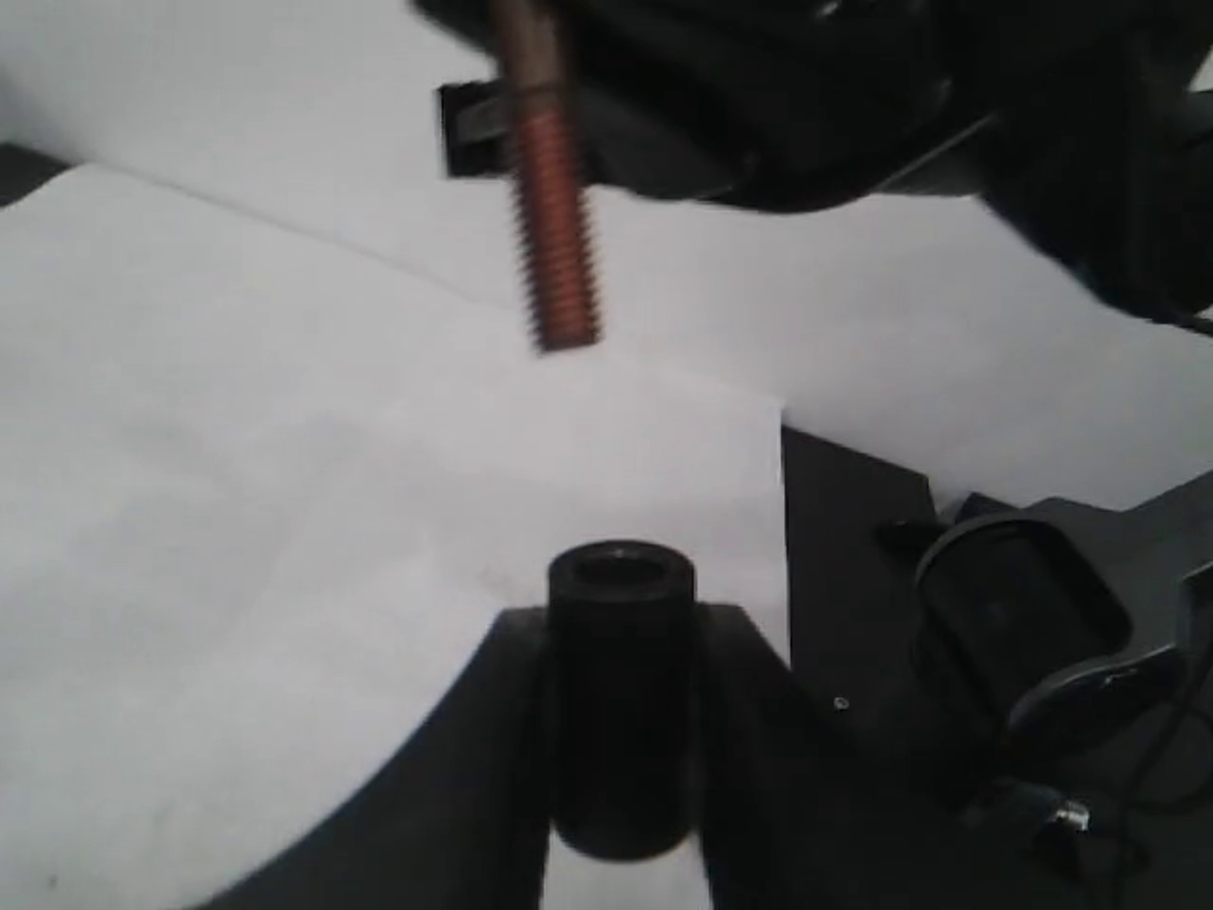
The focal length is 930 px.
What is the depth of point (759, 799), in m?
0.07
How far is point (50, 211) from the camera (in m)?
0.72
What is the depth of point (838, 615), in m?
0.60
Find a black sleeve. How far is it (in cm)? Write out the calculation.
Position in the image: (624, 692)
Endpoints: (619, 540), (631, 860)
Span in the image = √((631 - 619)² + (860 - 540)²) = 320 px
Actual span ≈ 3.5 cm
Distance from the camera = focal length × actual span / span in the image = 930 × 3.5 / 320 = 10.2 cm
